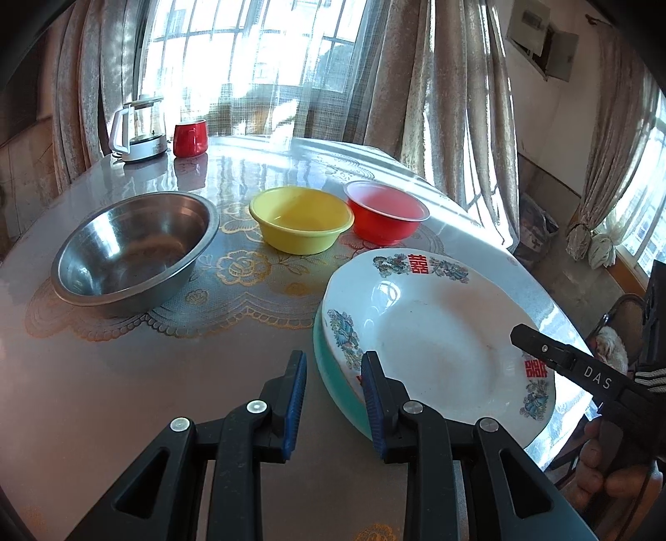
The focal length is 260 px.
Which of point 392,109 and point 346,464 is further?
point 392,109

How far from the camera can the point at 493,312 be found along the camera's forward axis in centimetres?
20.9

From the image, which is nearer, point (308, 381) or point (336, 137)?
point (308, 381)

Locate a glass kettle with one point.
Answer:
(140, 129)

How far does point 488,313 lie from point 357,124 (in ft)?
3.521

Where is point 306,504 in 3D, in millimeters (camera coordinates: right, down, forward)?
(-15, 125, 110)

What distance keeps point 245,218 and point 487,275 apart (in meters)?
0.355

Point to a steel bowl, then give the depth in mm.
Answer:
[133,250], 221 mm

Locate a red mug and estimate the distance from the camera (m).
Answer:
(190, 138), 0.441 m

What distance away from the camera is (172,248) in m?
0.241

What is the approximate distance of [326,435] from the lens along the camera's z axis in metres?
0.147

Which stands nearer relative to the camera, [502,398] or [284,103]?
[502,398]

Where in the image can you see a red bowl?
(385, 210)

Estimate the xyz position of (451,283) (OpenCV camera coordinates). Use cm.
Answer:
(11.7, -0.7, 22.8)

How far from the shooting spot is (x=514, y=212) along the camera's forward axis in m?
1.137

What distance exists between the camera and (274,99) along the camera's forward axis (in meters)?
0.795

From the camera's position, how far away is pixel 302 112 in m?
0.908

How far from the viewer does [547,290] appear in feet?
5.211

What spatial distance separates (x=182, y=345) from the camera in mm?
169

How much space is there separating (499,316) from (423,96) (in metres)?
0.930

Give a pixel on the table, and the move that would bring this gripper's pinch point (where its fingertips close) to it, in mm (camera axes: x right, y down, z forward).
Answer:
(125, 395), offset (-146, 40, -5)

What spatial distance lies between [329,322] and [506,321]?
172 millimetres

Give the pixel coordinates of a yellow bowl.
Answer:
(302, 225)
